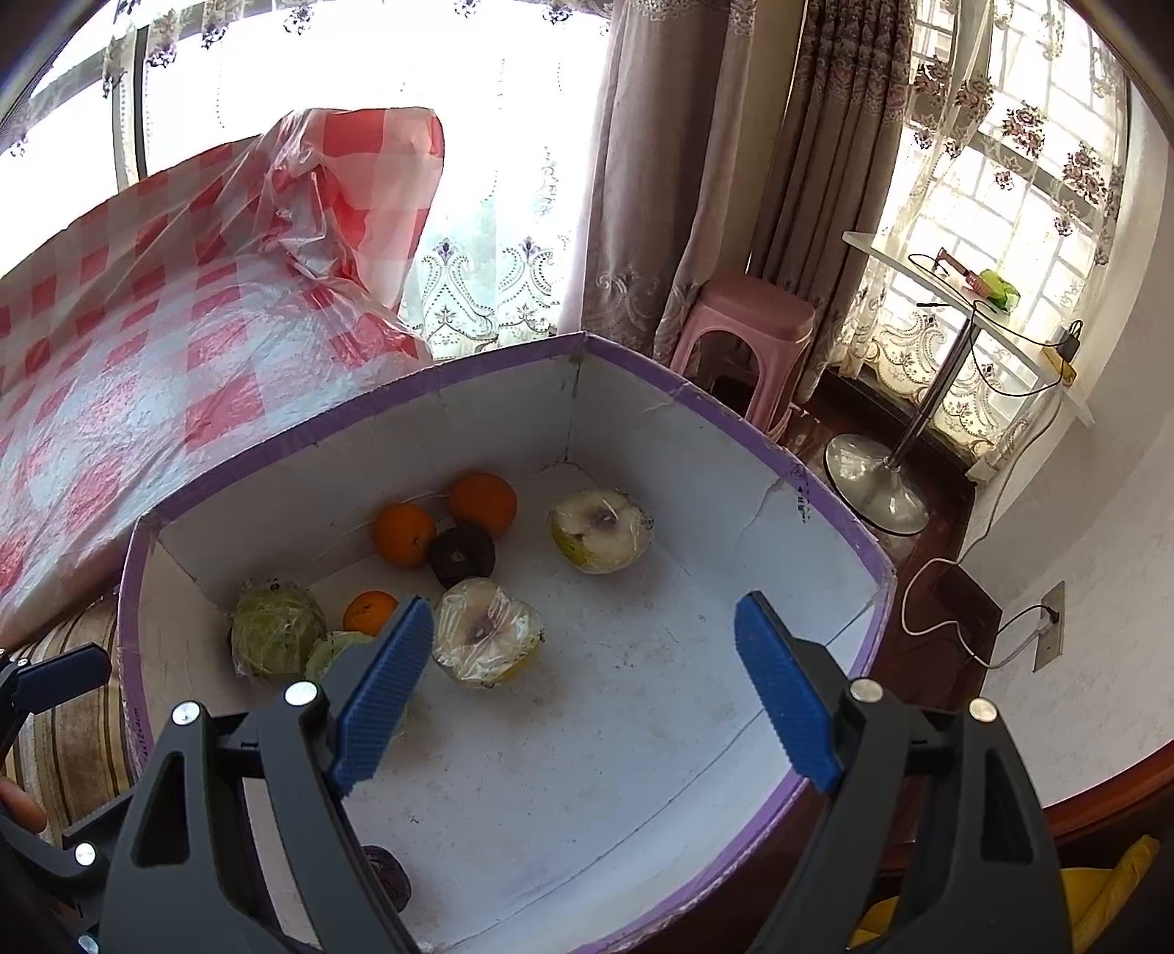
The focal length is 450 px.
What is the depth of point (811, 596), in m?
0.225
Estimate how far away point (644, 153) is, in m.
0.744
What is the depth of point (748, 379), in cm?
140.4
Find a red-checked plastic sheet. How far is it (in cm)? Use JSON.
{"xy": [226, 299], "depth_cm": 30.8}
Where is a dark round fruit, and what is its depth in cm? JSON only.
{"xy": [462, 551], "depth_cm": 26.6}
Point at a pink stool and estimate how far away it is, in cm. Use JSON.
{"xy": [772, 319], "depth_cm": 91.7}
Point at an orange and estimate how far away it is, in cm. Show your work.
Pixel: (478, 498)
Endpoints: (452, 488), (515, 515)
Apparent span = √((515 − 452)² + (515 − 488)²) = 69 px
Actual span ≈ 4.6 cm
Distance from the camera = focal length × actual span / apparent span = 450 × 4.6 / 69 = 30.0 cm
